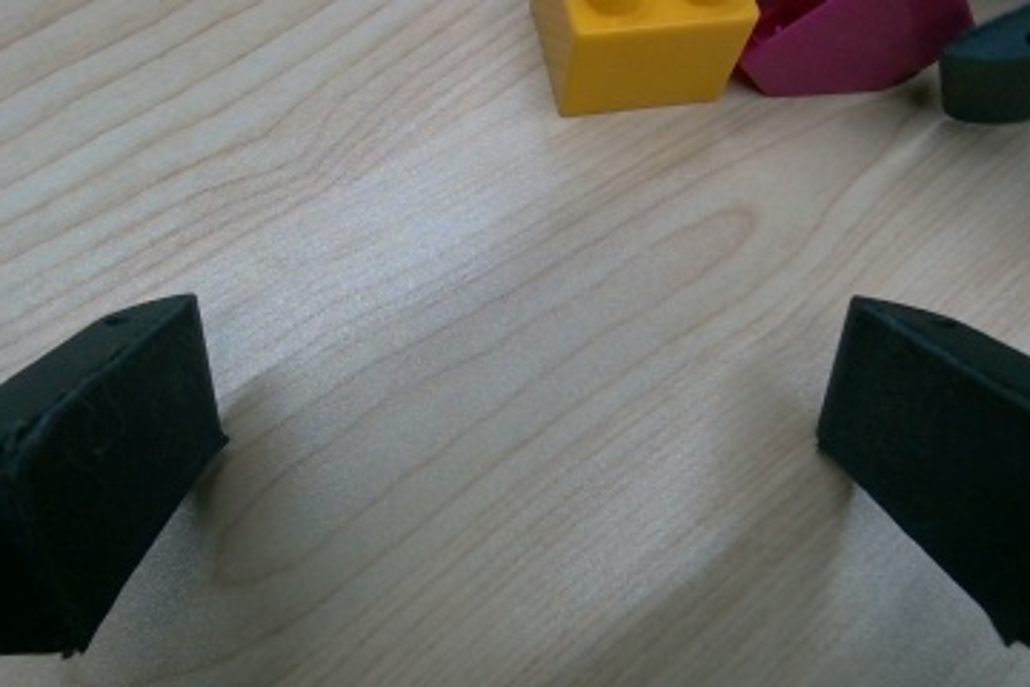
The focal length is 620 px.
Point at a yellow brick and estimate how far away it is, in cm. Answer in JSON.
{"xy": [639, 52], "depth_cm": 10.5}
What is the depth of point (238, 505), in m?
0.09
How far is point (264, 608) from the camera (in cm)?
8.6
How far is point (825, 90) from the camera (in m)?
0.12
